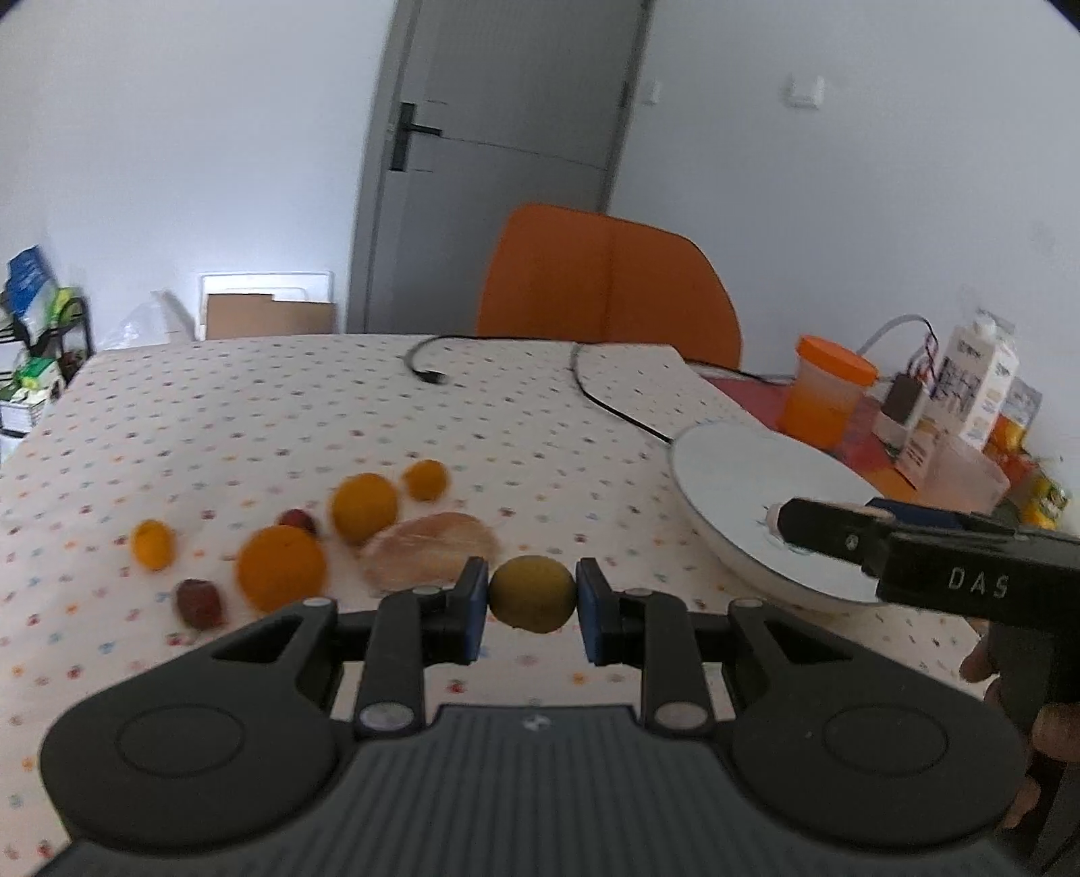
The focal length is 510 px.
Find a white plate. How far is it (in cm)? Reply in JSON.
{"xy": [729, 470], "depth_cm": 37.1}
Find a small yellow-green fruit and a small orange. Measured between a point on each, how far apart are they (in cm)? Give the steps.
Small yellow-green fruit: pixel (530, 591), depth ≈ 13.3 cm
Small orange: pixel (365, 500), depth ≈ 24.1 cm
Gap in the image plane ≈ 8.5 cm
Depth gap = 24.1 - 13.3 = 10.8 cm
Straight-line distance = √(gap in the image plane² + depth gap²) = √(8.5² + 10.8²) = 13.7 cm
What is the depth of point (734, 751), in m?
0.05
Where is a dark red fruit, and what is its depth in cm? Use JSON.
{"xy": [196, 598], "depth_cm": 17.4}
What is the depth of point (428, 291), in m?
1.65
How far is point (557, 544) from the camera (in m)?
0.28
